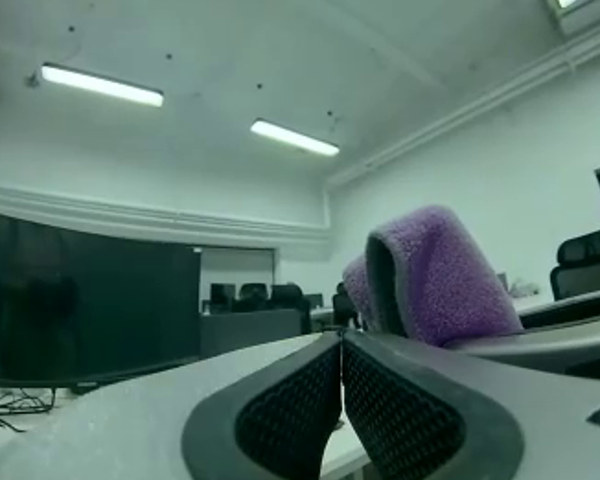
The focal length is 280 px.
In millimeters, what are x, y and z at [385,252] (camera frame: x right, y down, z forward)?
(31, 5, 100)

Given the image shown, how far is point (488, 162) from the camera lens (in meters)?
2.69

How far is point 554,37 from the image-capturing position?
1837 mm

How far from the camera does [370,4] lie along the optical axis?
1971mm

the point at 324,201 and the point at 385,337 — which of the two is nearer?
the point at 385,337

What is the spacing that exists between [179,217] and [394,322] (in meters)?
3.81

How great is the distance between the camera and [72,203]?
9.413 feet

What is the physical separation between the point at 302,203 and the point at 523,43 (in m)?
3.86

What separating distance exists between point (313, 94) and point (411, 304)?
11.815 feet

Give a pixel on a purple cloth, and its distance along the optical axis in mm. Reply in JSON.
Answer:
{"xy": [446, 276], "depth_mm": 99}

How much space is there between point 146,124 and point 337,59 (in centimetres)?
270.4

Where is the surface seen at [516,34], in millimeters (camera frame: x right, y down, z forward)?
(2367, -2225, 2004)

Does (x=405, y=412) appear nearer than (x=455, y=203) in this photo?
Yes

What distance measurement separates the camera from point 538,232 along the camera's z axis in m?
2.28

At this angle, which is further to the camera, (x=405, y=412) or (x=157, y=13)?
(x=157, y=13)

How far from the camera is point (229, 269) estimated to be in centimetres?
430.6

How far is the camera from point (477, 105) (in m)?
2.54

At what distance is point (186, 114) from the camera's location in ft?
11.06
